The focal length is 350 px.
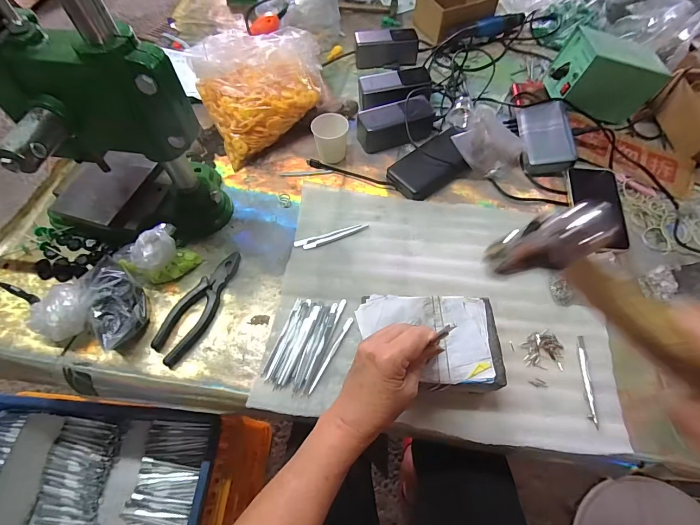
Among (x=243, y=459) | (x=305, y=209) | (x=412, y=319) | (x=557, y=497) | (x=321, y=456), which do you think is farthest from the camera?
(x=557, y=497)

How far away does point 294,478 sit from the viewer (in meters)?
0.279

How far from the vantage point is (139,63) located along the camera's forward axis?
0.332m

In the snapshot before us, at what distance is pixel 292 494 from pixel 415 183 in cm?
44.4

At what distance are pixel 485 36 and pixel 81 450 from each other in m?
1.121

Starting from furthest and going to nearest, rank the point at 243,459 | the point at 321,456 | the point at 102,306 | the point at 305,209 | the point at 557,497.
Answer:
the point at 557,497, the point at 243,459, the point at 305,209, the point at 102,306, the point at 321,456

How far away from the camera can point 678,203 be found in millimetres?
554

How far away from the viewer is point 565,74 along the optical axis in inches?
24.24

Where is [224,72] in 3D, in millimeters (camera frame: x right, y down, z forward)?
(-197, -297, 543)

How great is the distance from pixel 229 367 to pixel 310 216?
24.6cm

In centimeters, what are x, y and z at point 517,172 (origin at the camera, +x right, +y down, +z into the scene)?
(28.4, -15.3, 58.7)

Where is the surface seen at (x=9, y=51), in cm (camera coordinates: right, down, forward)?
(-32.8, -20.4, 33.5)

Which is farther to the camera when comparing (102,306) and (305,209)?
(305,209)

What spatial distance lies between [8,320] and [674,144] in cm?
107.6

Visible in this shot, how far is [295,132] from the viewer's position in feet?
2.082

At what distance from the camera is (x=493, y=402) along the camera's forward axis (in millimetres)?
407

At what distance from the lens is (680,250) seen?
52.0cm

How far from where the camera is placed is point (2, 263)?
50.3cm

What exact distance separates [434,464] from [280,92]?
61.4cm

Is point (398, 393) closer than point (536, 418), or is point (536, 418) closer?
point (398, 393)

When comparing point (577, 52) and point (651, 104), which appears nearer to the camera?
point (577, 52)

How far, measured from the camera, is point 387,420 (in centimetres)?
29.2

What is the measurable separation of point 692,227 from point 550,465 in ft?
2.038
